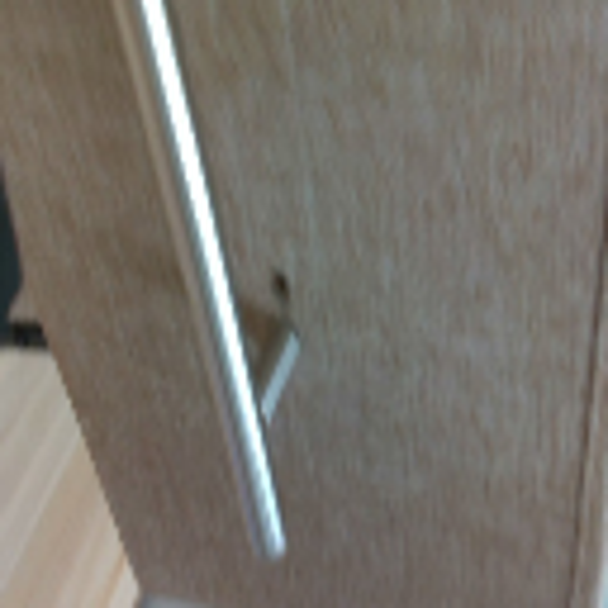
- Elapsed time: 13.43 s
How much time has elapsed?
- 13.43 s
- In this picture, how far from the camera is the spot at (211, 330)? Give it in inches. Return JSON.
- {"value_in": 6}
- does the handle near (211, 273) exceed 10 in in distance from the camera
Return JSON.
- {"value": false}
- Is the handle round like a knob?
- No, the handle is a long, straight bar.
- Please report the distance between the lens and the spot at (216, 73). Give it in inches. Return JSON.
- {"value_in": 6}
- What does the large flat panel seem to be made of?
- It seems to be made of wood or a wood-look laminate.
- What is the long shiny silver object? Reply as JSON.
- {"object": "handle"}
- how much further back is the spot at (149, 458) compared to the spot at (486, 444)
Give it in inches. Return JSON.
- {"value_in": 2}
